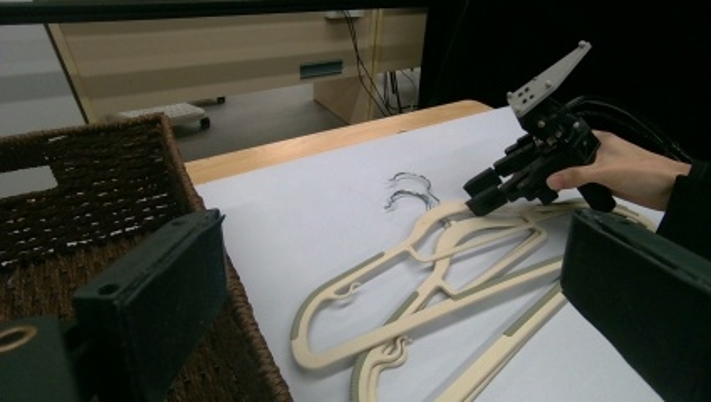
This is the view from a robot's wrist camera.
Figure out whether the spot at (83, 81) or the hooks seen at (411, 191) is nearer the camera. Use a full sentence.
Comparing the hooks seen at (411, 191) and the spot at (83, 81), the smaller distance from the camera belongs to the hooks seen at (411, 191).
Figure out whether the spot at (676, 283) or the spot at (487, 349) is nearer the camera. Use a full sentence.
Comparing the spot at (487, 349) and the spot at (676, 283), the smaller distance from the camera belongs to the spot at (676, 283).
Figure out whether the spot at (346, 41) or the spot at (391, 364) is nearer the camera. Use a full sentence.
Comparing the spot at (391, 364) and the spot at (346, 41), the smaller distance from the camera belongs to the spot at (391, 364).
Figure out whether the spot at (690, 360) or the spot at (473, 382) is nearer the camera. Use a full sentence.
Comparing the spot at (473, 382) and the spot at (690, 360), the smaller distance from the camera belongs to the spot at (690, 360).
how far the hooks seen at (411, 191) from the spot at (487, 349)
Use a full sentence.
The vector from the hooks seen at (411, 191) to the spot at (487, 349) has a length of 21.9 centimetres.
